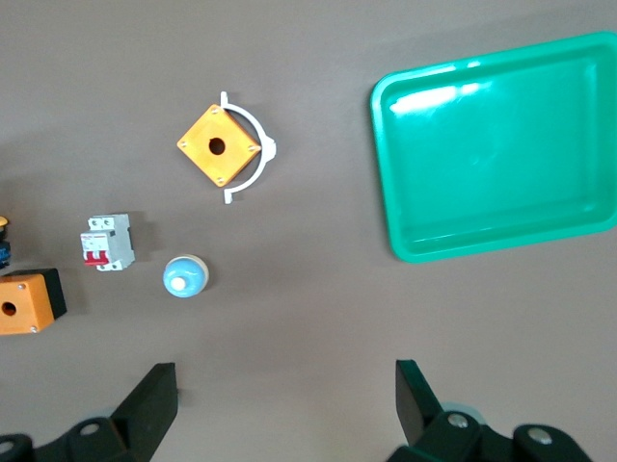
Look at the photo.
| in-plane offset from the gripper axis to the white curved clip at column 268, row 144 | left 4.4 centimetres; up 13.9 centimetres |
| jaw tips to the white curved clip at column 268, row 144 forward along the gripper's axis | 37.3 centimetres |
